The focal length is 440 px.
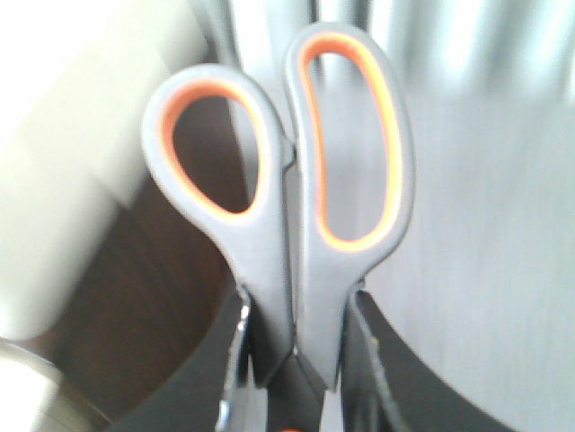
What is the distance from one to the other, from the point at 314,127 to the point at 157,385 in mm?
226

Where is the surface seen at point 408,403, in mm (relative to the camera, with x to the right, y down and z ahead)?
(17, 29, 64)

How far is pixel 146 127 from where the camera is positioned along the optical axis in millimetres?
126

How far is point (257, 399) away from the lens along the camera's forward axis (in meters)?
0.07

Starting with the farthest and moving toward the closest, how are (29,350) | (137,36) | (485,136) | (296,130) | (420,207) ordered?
1. (485,136)
2. (420,207)
3. (137,36)
4. (29,350)
5. (296,130)

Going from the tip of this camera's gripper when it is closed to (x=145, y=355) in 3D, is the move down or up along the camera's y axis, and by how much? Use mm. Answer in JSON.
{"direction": "down", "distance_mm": 57}

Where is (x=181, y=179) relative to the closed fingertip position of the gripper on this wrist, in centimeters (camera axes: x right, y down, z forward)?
(-3.1, -3.9, 0.5)

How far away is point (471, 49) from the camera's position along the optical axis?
56.4 cm

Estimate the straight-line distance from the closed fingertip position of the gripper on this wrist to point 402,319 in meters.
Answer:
0.33

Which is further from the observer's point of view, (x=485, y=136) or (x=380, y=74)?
(x=485, y=136)

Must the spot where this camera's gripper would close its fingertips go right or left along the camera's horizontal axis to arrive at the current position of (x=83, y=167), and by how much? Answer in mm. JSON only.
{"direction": "left", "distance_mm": 98}

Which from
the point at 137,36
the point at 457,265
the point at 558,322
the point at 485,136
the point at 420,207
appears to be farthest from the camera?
the point at 485,136

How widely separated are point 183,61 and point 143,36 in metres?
0.05

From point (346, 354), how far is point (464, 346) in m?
0.36

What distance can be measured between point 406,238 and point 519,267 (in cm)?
11.2

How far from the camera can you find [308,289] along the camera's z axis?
11.1 centimetres

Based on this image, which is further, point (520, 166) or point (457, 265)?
point (520, 166)

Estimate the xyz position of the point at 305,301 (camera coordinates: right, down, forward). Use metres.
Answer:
(0.003, 0.024, 0.109)

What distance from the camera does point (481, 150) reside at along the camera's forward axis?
545 mm

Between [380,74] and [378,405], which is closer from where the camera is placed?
[378,405]

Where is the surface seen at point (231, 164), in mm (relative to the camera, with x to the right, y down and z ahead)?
(-50, -36, 371)

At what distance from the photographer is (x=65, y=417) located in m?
0.22

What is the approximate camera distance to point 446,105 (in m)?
0.61

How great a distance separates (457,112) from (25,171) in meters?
0.55

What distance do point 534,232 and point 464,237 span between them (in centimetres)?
7.0

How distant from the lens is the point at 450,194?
50.8 centimetres

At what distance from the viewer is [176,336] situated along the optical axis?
0.30 m
